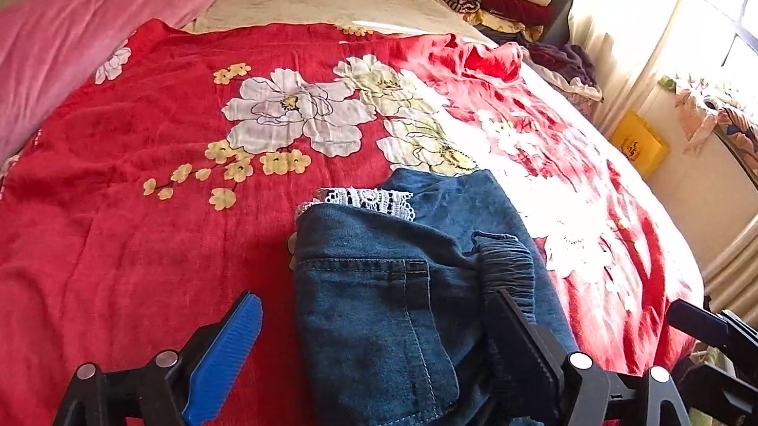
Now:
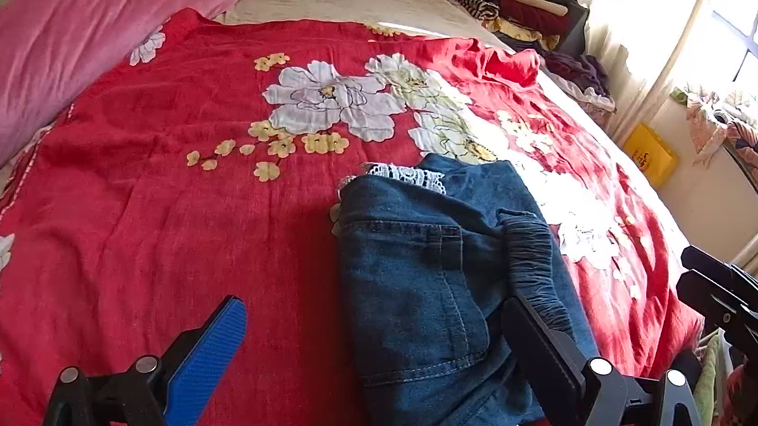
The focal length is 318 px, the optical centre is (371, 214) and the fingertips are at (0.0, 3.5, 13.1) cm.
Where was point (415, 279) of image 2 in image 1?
[375, 324]
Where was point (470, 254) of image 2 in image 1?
[440, 290]
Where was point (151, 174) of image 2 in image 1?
[109, 205]
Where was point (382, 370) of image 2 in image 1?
out of view
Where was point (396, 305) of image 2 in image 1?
[353, 356]
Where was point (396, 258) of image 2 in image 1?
[354, 300]
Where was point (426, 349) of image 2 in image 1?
[386, 405]
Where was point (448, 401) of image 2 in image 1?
out of view
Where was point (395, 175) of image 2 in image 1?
[355, 201]
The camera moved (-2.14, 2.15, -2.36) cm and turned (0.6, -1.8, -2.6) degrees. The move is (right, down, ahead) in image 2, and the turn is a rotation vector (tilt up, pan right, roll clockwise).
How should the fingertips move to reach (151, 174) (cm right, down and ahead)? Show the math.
Same point in image 1: (109, 205)
Lens distortion: too large to triangulate
Depth by eye ~ 23.8 cm
Right of the camera ~ -20.2 cm
Down from the camera ~ -3.7 cm
Offset = (right, down, depth) - fingertips = (-20.2, -3.7, 23.8) - (0.0, 3.5, 13.1) = (-20.2, -7.2, 10.7) cm
Is that point where the fingertips would close? no
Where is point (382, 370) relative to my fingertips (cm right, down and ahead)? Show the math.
Same point in image 1: out of view, so can't triangulate
Depth by eye ~ 15.0 cm
Right of the camera ~ 0.6 cm
Down from the camera ~ 8.1 cm
Offset = (right, down, depth) - fingertips = (0.6, 8.1, 15.0) - (0.0, 3.5, 13.1) = (0.6, 4.6, 1.9) cm
Is that point where the fingertips would close? no
